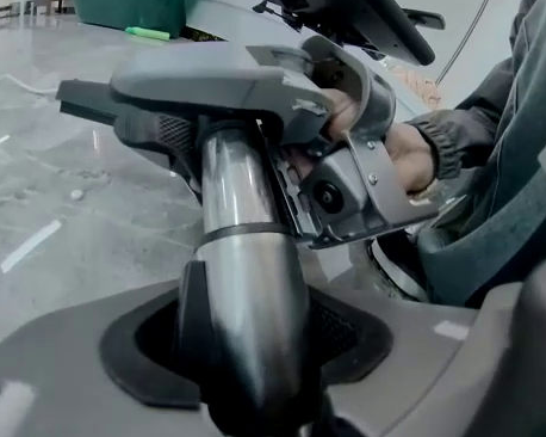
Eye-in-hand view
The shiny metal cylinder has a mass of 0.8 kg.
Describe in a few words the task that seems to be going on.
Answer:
Handling a grey mechanical device by hand
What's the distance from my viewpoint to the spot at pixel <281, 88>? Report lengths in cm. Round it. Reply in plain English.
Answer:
It's about 9 cm away.
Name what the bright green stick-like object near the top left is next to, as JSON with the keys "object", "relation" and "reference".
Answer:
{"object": "bright green stick-like object", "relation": "next to", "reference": "dark green container"}
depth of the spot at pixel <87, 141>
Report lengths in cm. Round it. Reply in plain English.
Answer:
12 cm.
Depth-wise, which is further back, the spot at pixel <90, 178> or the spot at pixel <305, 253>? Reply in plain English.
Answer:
The spot at pixel <305, 253> is further away.
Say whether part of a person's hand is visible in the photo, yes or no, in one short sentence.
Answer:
Yes, part of a person's hand is visible.
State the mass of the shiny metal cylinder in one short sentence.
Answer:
The shiny metal cylinder has a mass of 0.8 kg.
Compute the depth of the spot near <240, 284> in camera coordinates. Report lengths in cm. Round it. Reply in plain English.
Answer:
I'd estimate 7 cm.
